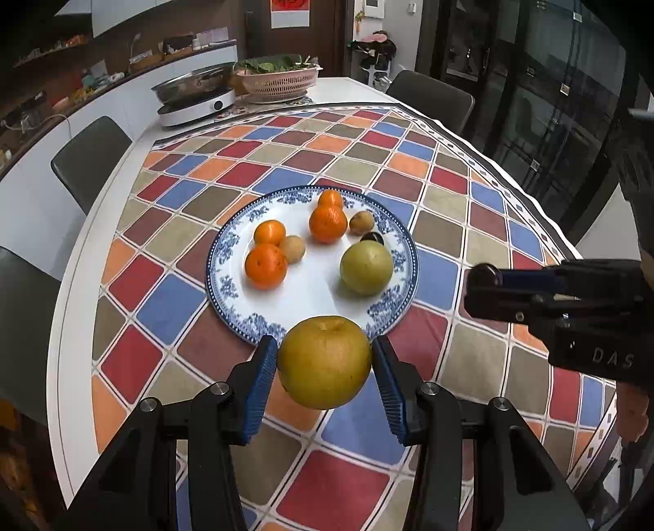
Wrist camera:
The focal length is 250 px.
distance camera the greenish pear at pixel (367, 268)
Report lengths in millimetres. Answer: Approx. 206 mm.
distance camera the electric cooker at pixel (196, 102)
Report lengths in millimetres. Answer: Approx. 490 mm.
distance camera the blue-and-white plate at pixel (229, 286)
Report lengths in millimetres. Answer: Approx. 229 mm.
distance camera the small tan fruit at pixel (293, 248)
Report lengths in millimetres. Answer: Approx. 240 mm.
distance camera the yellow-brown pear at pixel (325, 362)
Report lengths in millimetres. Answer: Approx. 100 mm.
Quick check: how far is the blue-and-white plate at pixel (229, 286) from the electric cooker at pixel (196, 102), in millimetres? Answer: Approx. 602 mm.
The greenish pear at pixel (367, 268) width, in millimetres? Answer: Approx. 45 mm.
